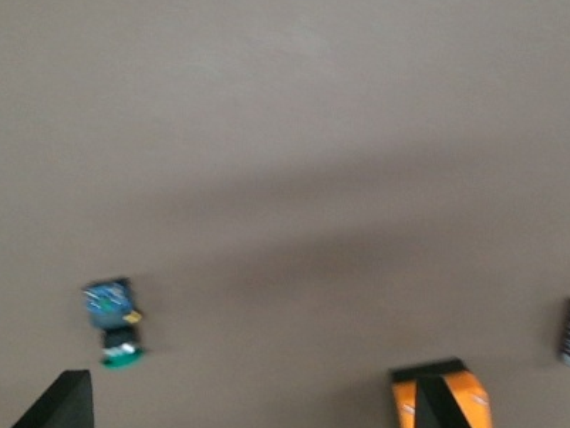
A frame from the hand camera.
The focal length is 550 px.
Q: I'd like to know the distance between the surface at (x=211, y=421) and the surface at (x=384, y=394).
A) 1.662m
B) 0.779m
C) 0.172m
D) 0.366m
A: C)
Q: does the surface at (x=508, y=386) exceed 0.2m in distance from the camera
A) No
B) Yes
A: B)
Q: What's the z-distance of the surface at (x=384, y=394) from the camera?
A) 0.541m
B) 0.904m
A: A)
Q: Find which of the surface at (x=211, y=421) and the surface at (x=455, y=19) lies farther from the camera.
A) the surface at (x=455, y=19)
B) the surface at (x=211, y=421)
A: B)
